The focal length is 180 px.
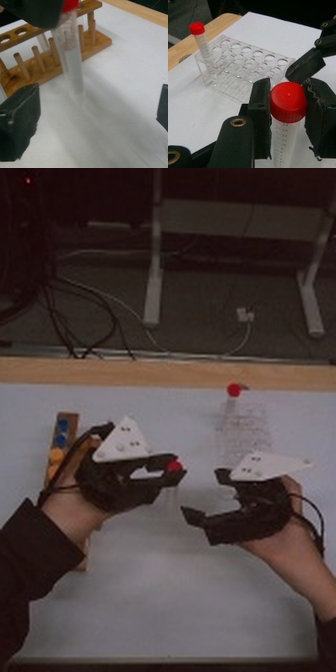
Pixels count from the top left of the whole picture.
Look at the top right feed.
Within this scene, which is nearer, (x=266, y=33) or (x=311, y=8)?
(x=266, y=33)

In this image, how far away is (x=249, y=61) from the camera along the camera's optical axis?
1.015ft

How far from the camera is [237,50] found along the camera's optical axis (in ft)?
1.093

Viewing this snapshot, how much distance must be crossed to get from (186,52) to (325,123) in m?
0.483

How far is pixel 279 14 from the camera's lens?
1.199 metres

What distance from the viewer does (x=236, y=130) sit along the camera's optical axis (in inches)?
2.60

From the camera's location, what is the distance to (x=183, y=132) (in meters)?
0.308

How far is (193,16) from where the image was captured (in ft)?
6.455

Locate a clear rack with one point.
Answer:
[244, 66]

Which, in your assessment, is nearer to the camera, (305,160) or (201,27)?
(305,160)

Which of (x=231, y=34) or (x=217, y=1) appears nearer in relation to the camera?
(x=231, y=34)

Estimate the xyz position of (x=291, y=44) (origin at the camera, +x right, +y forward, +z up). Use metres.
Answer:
(0.099, 0.451, 0.099)

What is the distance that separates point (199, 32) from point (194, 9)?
1995mm

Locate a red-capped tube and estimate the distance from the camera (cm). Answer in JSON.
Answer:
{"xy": [286, 126], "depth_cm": 9.0}

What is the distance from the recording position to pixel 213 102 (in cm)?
34.5

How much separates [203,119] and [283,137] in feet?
0.805

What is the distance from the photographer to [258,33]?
0.497 meters

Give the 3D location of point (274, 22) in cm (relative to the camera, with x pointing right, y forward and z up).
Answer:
(6.7, 53.0, 17.8)

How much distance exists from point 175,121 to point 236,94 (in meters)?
0.112
